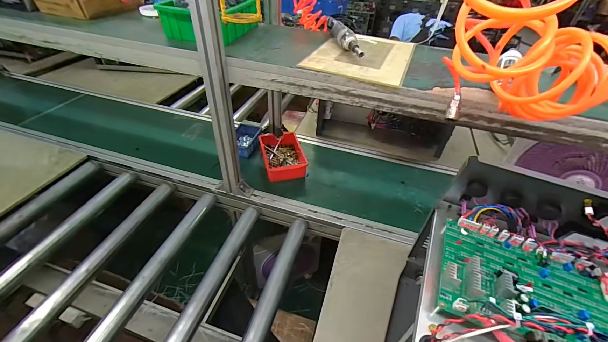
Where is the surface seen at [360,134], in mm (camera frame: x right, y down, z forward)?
(227, -146, 1117)

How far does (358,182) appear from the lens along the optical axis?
903mm

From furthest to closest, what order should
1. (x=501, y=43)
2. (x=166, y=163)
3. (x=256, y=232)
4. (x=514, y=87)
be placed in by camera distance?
(x=256, y=232)
(x=166, y=163)
(x=514, y=87)
(x=501, y=43)

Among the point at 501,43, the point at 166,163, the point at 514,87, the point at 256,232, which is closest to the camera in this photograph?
the point at 501,43

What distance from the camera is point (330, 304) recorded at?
60.8cm

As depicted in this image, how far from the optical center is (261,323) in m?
0.594

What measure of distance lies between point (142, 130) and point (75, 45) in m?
0.423

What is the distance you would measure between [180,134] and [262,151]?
365 mm

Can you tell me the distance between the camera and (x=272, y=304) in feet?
2.065

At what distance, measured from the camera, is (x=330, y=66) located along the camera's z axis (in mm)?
588

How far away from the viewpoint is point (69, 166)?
89.3cm

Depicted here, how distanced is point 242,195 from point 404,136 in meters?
0.685

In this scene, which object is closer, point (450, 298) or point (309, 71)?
point (450, 298)

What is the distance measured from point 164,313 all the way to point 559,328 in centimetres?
90.5

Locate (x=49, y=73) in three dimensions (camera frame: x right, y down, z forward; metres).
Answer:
(-1.388, -0.529, 1.508)

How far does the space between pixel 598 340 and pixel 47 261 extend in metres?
1.103

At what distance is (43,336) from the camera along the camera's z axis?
2.279 ft

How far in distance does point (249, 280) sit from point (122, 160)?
0.696 meters

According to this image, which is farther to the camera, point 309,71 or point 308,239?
point 308,239

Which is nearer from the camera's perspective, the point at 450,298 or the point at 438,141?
the point at 450,298

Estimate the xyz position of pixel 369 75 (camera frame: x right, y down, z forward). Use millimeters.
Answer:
(134, -195, 565)

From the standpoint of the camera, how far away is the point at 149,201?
83.8cm

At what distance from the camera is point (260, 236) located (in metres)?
1.208
